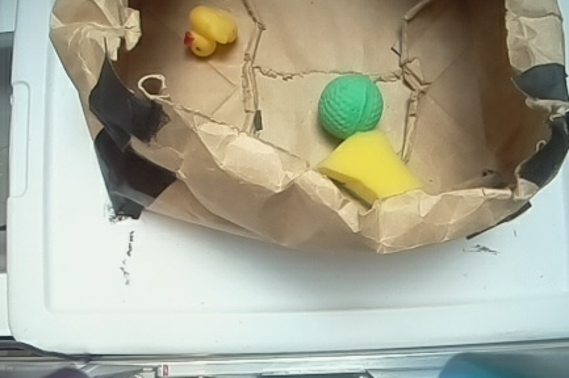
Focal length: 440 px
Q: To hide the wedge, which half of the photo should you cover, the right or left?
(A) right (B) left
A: (A) right
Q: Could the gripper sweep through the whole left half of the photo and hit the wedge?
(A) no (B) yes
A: (A) no
